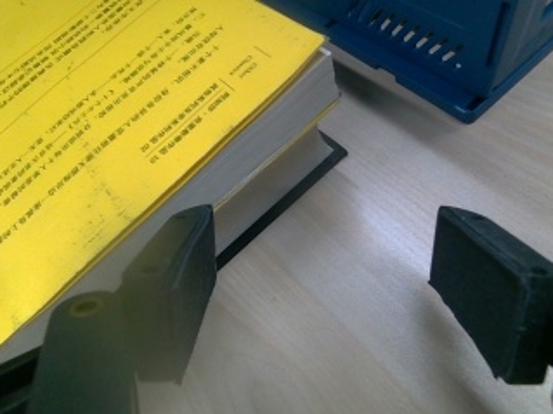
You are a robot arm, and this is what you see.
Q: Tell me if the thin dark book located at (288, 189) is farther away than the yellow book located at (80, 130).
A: Yes
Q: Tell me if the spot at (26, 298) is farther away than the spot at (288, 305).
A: No
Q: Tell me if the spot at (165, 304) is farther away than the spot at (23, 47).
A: No
